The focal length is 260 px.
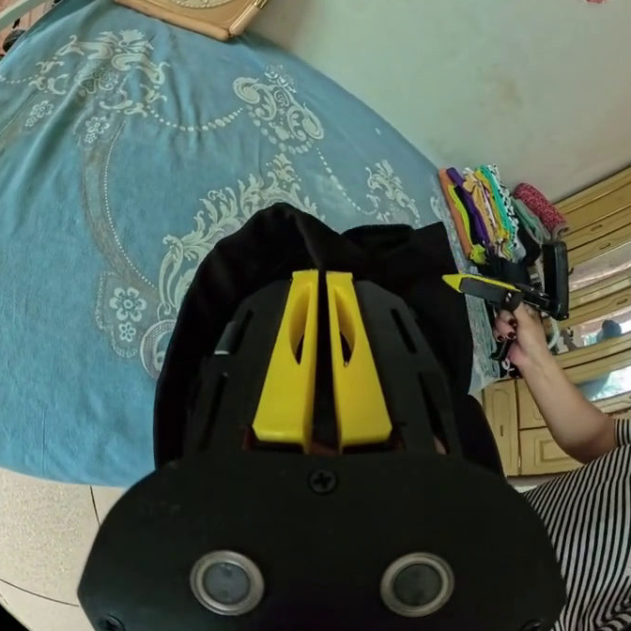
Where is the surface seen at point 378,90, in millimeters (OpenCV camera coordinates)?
(312, -1092, 975)

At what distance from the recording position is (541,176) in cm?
151.2

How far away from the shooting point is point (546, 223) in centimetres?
146.7

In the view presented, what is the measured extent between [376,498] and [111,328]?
417 millimetres

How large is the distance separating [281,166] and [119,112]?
0.422 metres

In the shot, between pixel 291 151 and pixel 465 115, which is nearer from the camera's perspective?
pixel 291 151

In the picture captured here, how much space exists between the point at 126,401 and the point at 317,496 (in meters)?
0.387

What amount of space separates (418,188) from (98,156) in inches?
50.94

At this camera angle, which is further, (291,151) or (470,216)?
(470,216)

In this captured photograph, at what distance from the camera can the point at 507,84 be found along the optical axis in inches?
32.39

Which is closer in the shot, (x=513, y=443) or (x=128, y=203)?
(x=128, y=203)

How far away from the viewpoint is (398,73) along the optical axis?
2.866 feet

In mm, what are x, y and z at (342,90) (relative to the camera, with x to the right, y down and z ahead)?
(120, -1026, 933)

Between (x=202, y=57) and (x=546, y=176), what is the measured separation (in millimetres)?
2556

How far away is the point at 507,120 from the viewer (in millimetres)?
1060

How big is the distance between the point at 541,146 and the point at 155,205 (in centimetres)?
229.5

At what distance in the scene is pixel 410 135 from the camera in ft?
4.124

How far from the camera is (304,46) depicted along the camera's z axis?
0.746 metres

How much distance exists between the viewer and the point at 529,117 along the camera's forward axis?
0.999 meters

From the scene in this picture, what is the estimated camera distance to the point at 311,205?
0.658 m

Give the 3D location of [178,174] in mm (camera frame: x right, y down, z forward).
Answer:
(-276, -272, 436)

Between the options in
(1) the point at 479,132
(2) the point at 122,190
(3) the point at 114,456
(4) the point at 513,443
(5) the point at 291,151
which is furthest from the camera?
(4) the point at 513,443

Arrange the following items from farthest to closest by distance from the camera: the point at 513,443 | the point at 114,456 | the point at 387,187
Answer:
the point at 513,443 → the point at 387,187 → the point at 114,456
